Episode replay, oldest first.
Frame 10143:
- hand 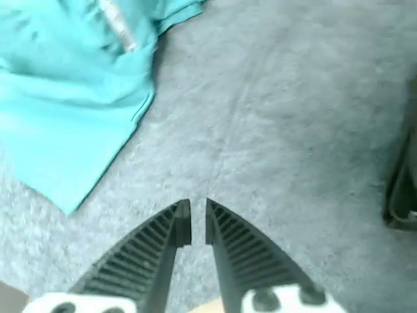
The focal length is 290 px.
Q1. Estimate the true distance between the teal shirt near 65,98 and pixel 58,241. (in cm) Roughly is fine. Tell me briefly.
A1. Somewhere around 13 cm.

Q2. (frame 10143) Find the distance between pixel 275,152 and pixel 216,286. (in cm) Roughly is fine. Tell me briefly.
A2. Roughly 12 cm in a straight line.

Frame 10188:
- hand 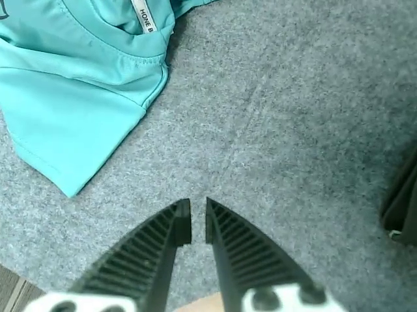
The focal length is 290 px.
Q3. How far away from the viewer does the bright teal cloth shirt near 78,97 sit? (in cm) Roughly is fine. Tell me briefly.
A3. Close to 25 cm.

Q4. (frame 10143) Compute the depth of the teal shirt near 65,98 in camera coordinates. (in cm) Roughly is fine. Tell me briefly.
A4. Around 25 cm.

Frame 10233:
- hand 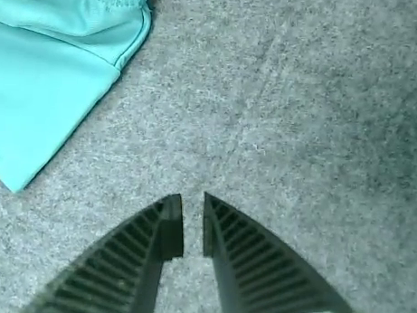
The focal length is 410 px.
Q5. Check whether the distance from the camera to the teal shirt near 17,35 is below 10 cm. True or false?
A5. False

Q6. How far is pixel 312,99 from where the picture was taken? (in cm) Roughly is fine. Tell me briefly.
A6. Depth: 23 cm.

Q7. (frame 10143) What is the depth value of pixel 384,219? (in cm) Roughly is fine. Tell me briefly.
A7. Looks like 23 cm.

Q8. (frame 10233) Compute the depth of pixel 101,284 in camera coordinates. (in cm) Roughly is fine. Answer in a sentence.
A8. Pixel 101,284 sits about 9 cm away.

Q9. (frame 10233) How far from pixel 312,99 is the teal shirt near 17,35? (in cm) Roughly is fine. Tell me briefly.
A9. About 18 cm.

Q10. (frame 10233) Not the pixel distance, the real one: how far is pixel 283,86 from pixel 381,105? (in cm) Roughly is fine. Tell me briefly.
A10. Approximately 5 cm.

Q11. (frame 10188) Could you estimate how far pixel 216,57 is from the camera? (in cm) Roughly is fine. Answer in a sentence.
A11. I'd say 24 cm.

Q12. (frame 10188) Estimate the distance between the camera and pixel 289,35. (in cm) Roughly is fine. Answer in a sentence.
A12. It's roughly 23 cm from the lens.

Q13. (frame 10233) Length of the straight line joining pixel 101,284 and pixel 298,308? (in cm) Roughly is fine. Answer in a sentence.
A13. It's about 4 cm.

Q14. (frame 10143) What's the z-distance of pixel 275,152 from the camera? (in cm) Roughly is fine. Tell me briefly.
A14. Maybe 24 cm.

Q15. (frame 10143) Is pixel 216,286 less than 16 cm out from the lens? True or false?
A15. False

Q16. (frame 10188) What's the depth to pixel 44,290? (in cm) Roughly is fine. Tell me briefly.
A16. Around 27 cm.

